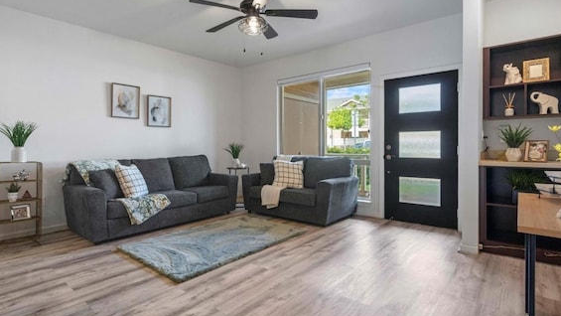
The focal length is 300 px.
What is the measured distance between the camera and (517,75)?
9.96 feet

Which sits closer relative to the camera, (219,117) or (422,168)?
(422,168)

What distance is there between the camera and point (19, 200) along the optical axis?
3.20m

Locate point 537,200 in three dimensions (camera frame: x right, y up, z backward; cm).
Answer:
(169, -28, -202)

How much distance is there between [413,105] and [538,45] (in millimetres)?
1371

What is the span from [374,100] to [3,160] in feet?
15.6

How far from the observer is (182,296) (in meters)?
2.09

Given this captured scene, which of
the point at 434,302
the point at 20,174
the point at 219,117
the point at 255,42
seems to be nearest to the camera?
the point at 434,302

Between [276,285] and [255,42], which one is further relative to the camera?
[255,42]

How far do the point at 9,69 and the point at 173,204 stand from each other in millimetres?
2435

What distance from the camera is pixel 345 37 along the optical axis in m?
4.38

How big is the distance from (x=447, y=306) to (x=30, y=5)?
193 inches

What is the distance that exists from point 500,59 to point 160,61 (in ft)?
15.1

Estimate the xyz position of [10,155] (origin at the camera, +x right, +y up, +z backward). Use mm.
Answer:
(-3152, 30, -3342)

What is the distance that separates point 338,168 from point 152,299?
297 cm

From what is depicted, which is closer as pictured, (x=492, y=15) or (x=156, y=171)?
(x=492, y=15)

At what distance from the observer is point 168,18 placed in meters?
3.60

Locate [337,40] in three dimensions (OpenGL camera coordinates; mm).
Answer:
(856, 1796, -4502)

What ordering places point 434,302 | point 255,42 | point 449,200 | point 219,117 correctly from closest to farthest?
point 434,302
point 449,200
point 255,42
point 219,117

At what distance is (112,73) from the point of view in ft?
13.7

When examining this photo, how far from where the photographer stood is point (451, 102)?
3.77 m

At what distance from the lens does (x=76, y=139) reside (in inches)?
152

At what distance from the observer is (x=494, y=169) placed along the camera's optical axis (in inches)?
127
